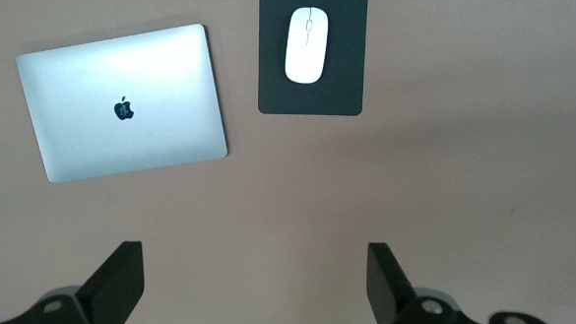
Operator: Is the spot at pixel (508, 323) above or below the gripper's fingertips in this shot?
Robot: Below.
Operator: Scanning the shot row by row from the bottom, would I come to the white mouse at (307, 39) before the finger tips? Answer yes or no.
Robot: No.
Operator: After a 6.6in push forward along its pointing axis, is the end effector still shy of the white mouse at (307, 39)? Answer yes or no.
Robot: Yes.
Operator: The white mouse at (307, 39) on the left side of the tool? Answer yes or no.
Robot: No.
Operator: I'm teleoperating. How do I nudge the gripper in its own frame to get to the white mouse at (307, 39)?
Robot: 2.1in right, then 5.6in up, then 16.4in forward.
